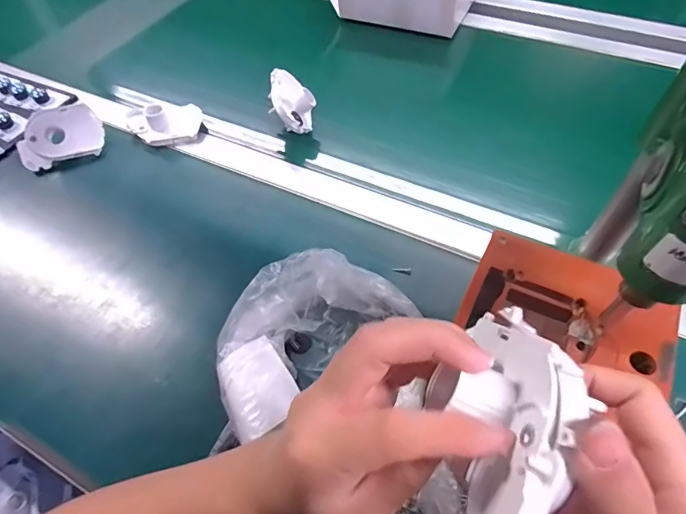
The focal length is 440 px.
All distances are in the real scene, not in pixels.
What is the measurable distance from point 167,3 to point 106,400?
2.475 feet

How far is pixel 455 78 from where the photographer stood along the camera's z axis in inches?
28.97

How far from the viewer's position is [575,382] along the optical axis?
0.153 metres

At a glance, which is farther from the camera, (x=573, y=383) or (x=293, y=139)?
(x=293, y=139)

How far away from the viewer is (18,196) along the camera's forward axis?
1.781 ft

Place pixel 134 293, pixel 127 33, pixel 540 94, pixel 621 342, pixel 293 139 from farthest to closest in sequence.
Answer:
pixel 127 33 → pixel 540 94 → pixel 293 139 → pixel 134 293 → pixel 621 342

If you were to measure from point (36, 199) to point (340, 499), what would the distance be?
54.1 cm

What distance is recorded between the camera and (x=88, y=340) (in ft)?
1.399

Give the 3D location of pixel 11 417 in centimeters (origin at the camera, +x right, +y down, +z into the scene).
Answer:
(-28.9, 14.0, 38.3)

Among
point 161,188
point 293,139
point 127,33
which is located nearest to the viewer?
point 161,188

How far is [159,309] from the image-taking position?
1.475 feet

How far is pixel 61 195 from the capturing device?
0.535 m

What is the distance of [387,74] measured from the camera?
2.454 ft

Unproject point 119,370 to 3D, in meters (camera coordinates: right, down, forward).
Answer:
(-0.210, 0.107, 0.414)

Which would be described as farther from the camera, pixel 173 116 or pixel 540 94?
pixel 540 94

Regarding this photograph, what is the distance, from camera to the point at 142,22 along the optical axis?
2.665ft

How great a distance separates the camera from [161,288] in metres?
0.462

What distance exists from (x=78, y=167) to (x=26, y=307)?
20.1cm

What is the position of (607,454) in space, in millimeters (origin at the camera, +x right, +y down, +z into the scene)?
(81, 61, 135)

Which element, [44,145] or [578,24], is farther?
[578,24]

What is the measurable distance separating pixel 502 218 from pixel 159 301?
0.397 m

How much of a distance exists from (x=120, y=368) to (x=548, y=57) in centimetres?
73.0

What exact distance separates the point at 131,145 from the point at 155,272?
219 millimetres
